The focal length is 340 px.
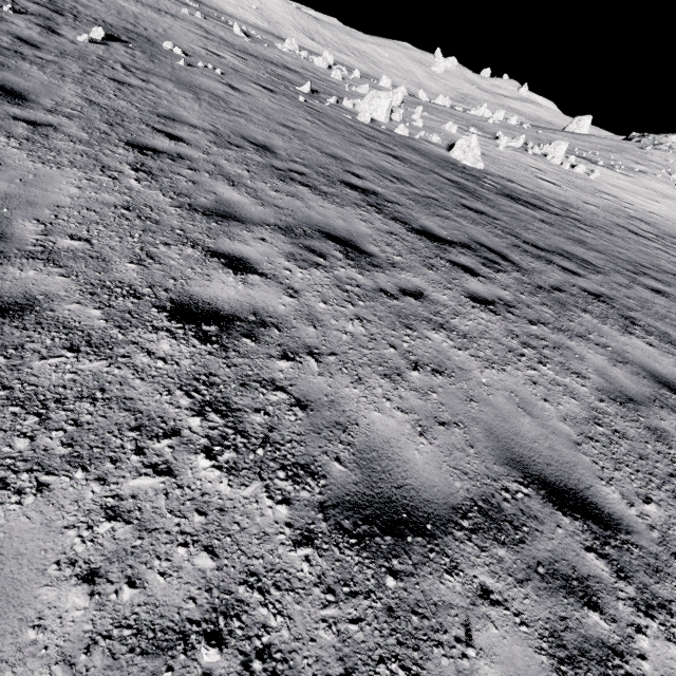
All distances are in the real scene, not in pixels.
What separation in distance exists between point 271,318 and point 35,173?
10.8 feet

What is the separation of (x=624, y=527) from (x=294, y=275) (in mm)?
3866

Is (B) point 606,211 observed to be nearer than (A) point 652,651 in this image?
No

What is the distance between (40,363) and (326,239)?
373cm

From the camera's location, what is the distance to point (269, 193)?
222 inches

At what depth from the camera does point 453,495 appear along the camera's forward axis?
2457mm

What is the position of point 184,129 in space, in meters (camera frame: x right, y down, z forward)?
(-3.03, -4.12, 6.67)

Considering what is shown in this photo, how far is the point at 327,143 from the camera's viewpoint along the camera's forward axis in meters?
10.1

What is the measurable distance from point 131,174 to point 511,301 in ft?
19.6

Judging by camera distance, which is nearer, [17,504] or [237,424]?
[17,504]

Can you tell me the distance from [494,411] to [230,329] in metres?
2.64

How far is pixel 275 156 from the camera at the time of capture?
7297 mm

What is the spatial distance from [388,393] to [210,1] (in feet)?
267

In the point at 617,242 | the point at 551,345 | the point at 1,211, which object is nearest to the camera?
the point at 1,211

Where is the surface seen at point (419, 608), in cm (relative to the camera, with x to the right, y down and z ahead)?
(45, 149, 185)

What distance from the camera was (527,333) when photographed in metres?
4.89

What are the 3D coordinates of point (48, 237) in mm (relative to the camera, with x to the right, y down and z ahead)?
(-2667, -928, 3109)

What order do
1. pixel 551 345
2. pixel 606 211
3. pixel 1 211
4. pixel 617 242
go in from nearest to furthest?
pixel 1 211, pixel 551 345, pixel 617 242, pixel 606 211

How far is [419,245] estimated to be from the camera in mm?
6145

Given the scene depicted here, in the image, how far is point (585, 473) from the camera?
3092mm

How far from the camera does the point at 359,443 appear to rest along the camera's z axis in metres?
2.53

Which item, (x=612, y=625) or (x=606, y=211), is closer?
(x=612, y=625)

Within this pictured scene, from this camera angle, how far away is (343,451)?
95.8 inches
